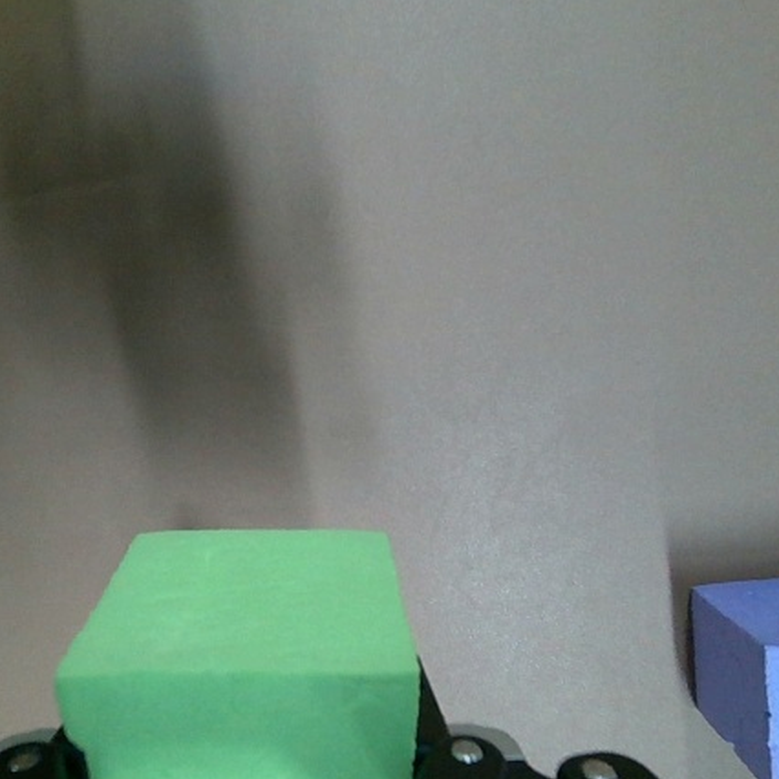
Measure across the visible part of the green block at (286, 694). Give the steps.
True span ~ 5.8 cm
Edges: (57, 694), (417, 694)
Apparent span = 417 - 57 = 360 px
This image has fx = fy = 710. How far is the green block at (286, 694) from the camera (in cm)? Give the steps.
Distance = focal length * true span / apparent span = 710 * 5.8 / 360 = 11.4 cm
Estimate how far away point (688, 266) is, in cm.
28.8
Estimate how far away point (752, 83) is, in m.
0.278
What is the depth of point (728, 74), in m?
0.278
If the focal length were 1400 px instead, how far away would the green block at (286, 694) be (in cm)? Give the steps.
Distance = focal length * true span / apparent span = 1400 * 5.8 / 360 = 22.6 cm
